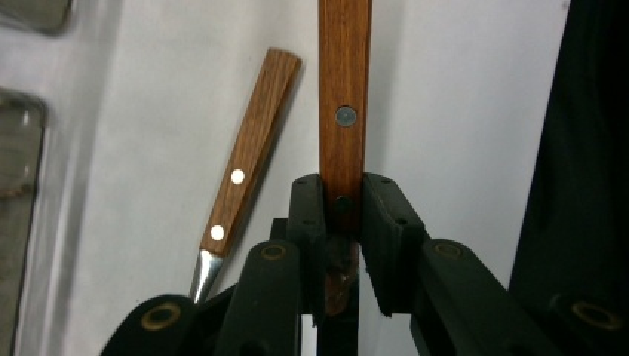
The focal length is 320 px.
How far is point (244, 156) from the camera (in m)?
0.145
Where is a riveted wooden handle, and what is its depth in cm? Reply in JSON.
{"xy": [282, 64], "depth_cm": 14.4}
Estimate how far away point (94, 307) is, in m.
0.159
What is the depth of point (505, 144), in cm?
14.9
